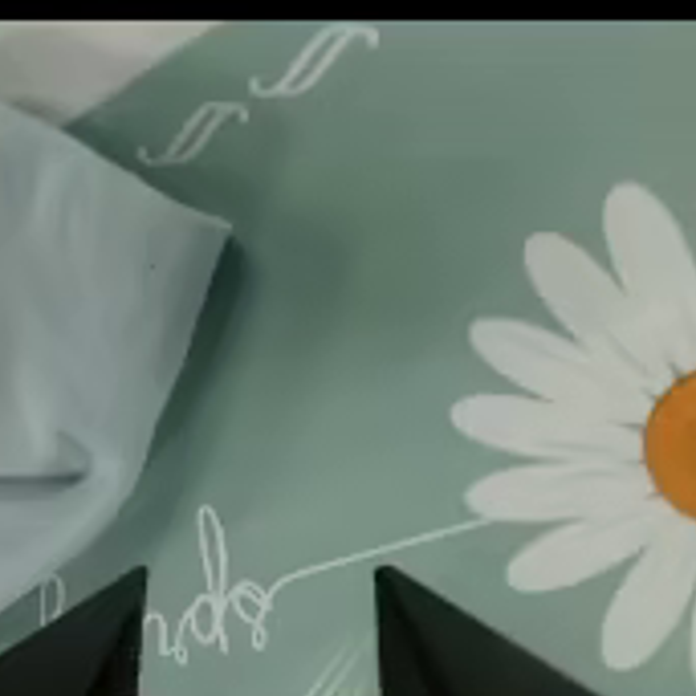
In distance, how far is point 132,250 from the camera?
9.63 inches

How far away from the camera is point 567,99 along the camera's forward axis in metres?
0.207

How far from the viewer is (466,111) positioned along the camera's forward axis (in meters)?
0.214

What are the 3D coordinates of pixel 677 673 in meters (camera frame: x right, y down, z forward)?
(0.078, 0.077, 0.226)

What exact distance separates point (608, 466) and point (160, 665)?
0.152 metres

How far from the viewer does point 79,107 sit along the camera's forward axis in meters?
0.248

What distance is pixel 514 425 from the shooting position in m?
0.225

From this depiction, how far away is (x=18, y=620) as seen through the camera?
30.3 cm

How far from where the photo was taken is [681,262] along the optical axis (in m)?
0.206

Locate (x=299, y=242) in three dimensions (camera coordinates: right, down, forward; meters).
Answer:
(-0.012, -0.026, 0.234)

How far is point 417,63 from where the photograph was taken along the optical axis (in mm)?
217

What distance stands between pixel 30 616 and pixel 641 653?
191 mm

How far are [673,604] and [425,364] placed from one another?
0.262 ft

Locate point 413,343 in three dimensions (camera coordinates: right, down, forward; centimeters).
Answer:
(1.6, -0.1, 22.9)

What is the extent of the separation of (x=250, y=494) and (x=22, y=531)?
0.082m

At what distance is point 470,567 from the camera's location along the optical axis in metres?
0.237

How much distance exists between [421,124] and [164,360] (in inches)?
3.58

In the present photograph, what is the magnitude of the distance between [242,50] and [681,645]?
6.92 inches
